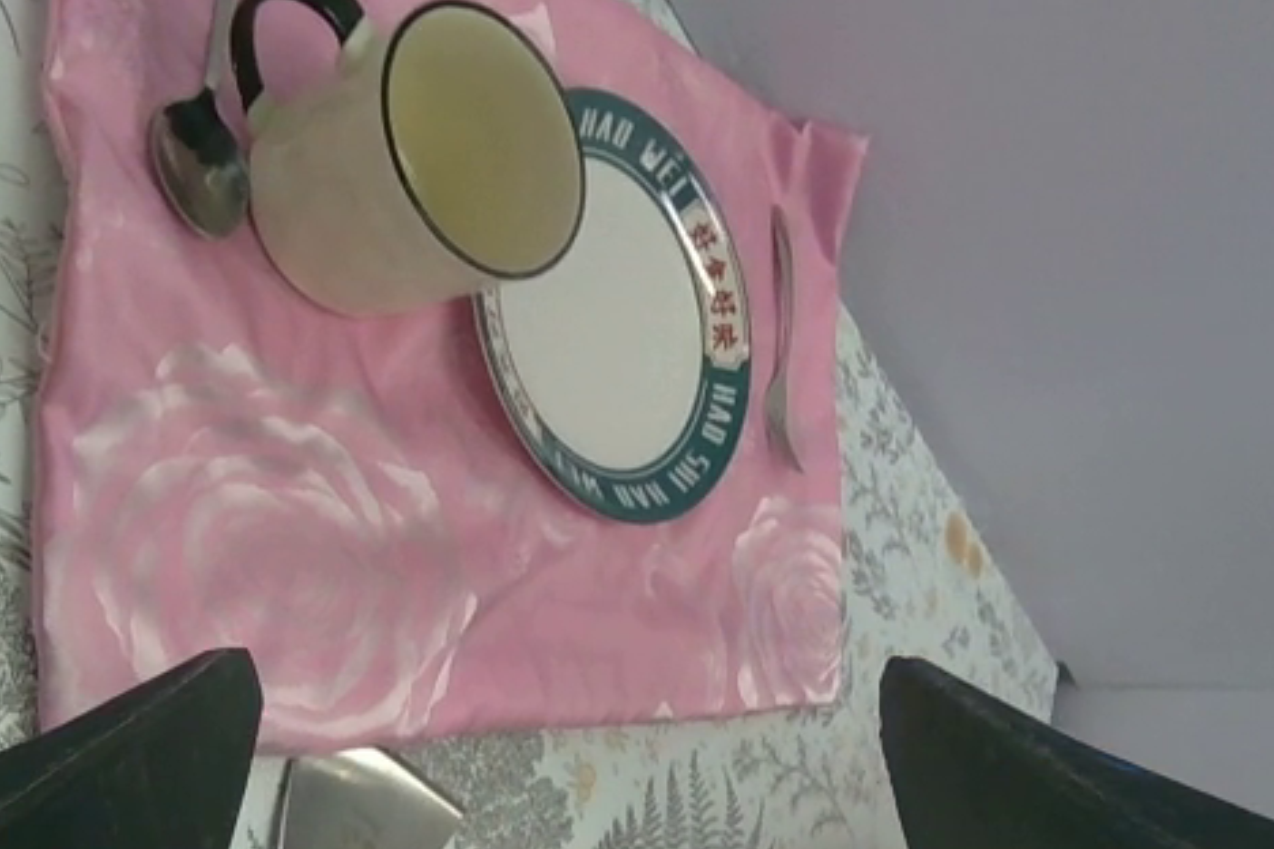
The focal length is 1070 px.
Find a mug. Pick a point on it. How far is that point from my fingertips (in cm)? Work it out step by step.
Where the fingertips would meet: pixel (565, 680), depth ≈ 14.9 cm
Mug: pixel (417, 180), depth ≈ 34.8 cm
Forward = object depth − fingertip depth = 34.8 − 14.9 = 19.9 cm
Right of the fingertips ≈ -5.0 cm
Down from the fingertips ≈ -13.9 cm
Straight-line distance = √(forward² + right² + down²) = √(19.9² + (-5.0)² + (-13.9)²) = 24.8 cm
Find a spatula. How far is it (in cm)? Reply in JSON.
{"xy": [368, 825], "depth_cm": 39.5}
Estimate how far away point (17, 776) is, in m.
0.095
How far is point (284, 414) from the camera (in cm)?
36.3
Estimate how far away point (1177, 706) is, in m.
0.956
